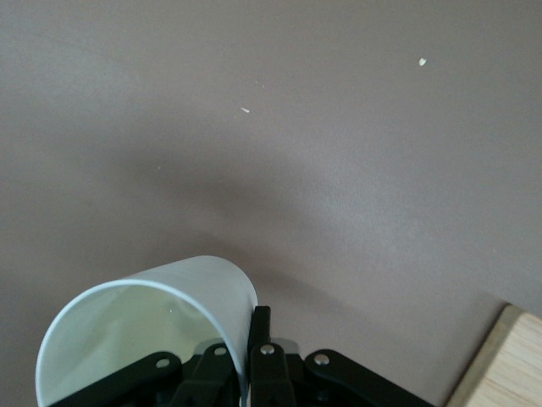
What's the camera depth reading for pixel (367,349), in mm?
around 232 millimetres

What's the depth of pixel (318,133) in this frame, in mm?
around 227 millimetres

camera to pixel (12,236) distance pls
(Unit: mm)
around 235 millimetres

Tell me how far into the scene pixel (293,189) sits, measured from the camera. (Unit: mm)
around 229 millimetres

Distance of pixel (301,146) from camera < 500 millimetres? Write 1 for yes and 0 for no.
1

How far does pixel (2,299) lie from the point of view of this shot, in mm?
around 237 millimetres

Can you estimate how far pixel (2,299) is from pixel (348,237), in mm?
around 254 millimetres

